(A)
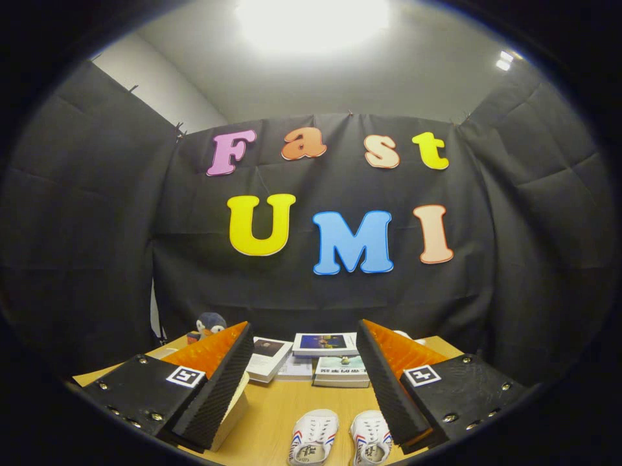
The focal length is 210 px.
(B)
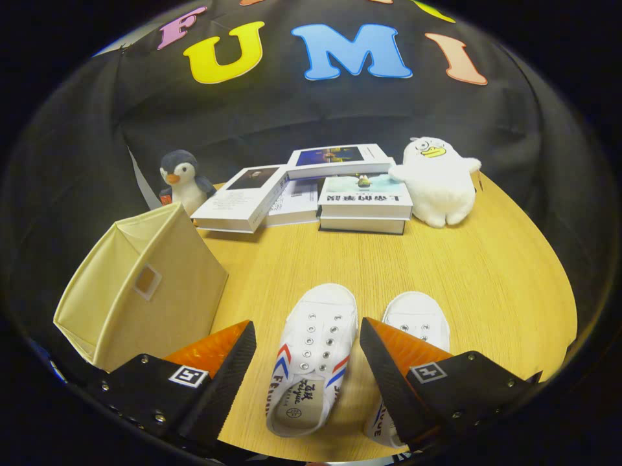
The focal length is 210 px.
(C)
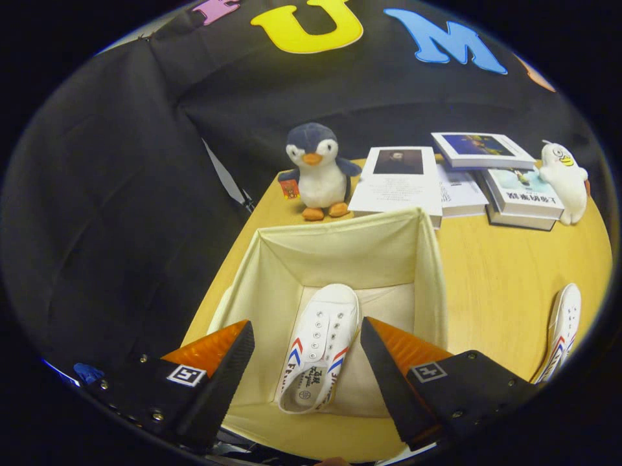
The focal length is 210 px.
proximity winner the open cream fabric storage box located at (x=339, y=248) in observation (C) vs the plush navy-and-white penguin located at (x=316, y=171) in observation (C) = open cream fabric storage box
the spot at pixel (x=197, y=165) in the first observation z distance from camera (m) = 1.124
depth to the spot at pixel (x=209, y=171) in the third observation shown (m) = 0.829
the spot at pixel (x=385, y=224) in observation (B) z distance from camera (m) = 0.373
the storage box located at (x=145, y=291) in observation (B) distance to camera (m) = 0.169
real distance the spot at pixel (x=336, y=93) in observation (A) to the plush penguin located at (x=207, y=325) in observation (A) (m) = 2.834
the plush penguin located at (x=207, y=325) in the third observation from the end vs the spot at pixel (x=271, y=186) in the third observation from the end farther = spot at pixel (x=271, y=186) in the third observation from the end
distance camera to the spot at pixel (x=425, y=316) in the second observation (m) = 0.202
